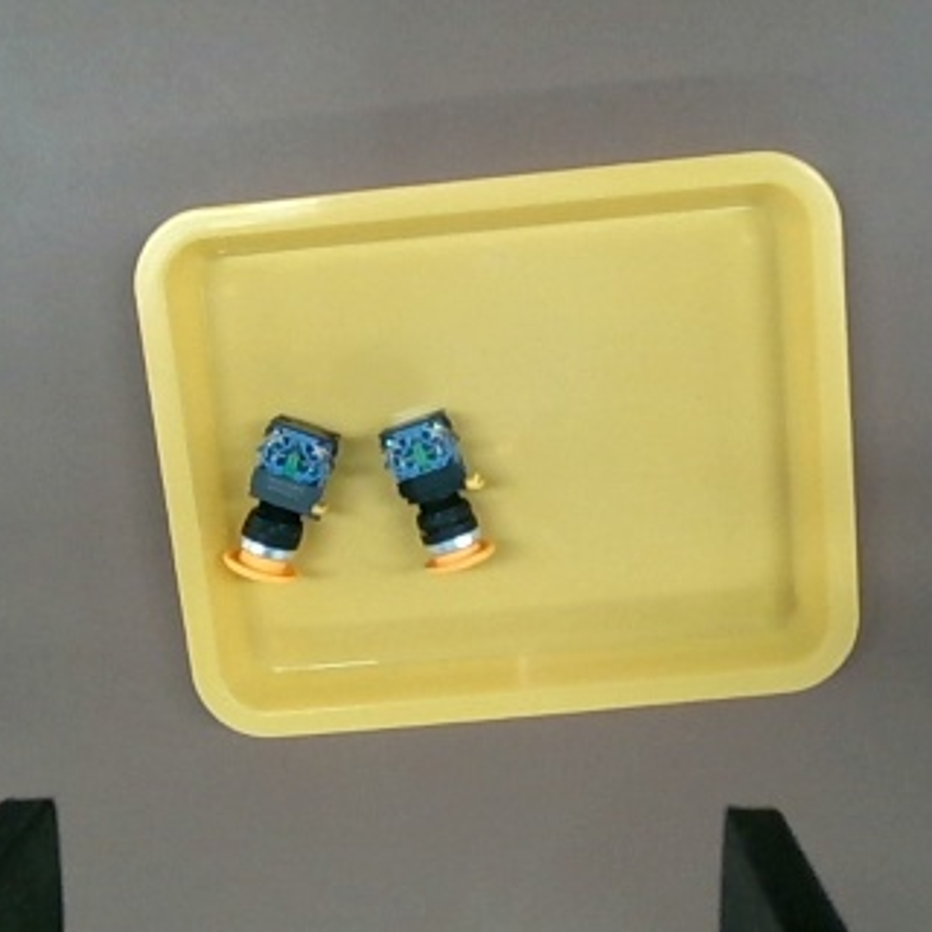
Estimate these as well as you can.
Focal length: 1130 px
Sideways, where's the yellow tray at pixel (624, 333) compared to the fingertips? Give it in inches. 3.4 inches to the right.
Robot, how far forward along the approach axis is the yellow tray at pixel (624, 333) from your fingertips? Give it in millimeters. Roughly 403 millimeters.
